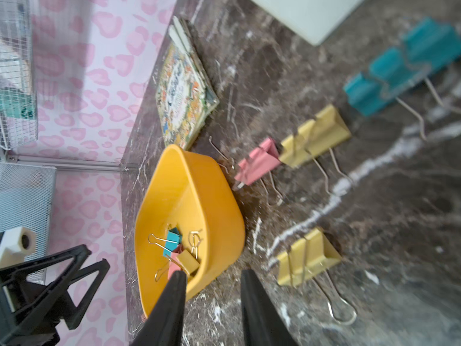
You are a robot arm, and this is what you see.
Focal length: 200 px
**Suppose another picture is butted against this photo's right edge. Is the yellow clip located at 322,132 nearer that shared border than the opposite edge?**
yes

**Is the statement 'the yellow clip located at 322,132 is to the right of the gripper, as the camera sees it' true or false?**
true

